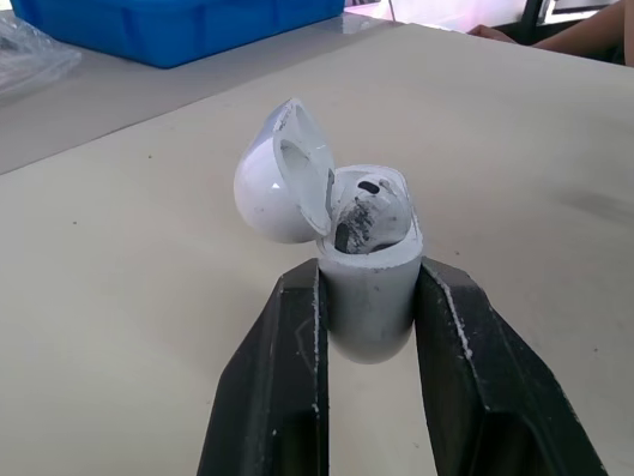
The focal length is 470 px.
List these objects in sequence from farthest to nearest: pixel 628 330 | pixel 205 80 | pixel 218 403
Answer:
pixel 205 80, pixel 628 330, pixel 218 403

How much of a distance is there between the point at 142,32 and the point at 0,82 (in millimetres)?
116

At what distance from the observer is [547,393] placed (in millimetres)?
62

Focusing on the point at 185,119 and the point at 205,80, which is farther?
the point at 205,80

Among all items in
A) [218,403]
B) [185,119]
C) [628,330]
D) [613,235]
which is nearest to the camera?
[218,403]

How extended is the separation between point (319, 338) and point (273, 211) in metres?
0.02

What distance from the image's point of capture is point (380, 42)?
535 millimetres

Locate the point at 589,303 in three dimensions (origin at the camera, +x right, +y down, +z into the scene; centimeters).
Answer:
(11.4, 2.8, 19.3)

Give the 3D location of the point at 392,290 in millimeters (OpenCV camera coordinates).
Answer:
(13, 9, 83)

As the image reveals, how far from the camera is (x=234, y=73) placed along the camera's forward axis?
41.7 centimetres

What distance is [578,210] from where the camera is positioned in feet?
0.83

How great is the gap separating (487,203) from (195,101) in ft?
0.75

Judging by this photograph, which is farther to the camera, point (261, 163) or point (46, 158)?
point (46, 158)

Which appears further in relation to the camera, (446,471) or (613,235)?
(613,235)

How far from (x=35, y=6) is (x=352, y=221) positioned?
50.6 cm

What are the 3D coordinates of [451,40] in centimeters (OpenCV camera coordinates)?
(16.3, -24.0, 56.7)

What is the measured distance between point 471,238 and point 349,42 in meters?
0.37

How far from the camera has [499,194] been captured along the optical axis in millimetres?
263

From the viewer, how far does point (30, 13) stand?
460mm

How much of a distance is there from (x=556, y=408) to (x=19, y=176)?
10.97 inches

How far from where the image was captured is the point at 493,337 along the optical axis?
0.07 metres

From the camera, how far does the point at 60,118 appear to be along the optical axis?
32.1cm

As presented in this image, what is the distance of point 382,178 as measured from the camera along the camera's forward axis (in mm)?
95
